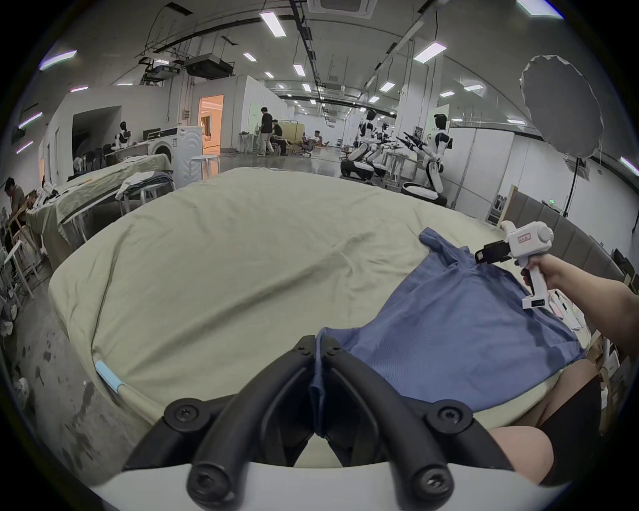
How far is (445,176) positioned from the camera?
11.081 feet

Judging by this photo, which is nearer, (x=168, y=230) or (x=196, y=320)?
(x=196, y=320)

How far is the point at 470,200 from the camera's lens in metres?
2.613

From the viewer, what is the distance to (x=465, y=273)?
319mm

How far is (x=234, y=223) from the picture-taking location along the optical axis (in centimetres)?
39.3

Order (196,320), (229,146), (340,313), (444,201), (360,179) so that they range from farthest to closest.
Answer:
(229,146), (360,179), (444,201), (340,313), (196,320)

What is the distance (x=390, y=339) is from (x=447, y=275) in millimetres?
202

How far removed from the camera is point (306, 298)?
244 millimetres

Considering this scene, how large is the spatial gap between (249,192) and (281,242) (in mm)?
366

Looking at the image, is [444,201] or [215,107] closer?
[444,201]

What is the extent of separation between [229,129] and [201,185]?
7174 mm

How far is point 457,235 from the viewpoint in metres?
0.610

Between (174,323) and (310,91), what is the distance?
8.899 meters

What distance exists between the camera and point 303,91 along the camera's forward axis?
582.8cm

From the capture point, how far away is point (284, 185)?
0.742m

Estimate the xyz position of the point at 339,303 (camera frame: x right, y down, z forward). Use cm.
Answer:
(2.7, 6.3, 24.5)

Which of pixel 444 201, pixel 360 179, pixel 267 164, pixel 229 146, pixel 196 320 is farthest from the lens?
pixel 229 146

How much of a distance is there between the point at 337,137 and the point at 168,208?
787.4cm

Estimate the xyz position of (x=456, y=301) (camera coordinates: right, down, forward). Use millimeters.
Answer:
(220, 73, 248)

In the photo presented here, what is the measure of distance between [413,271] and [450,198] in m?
4.060

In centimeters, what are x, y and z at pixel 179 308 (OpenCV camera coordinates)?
(-17.4, 6.5, 18.8)

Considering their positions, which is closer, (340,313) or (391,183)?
(340,313)

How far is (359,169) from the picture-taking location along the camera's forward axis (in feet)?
11.916
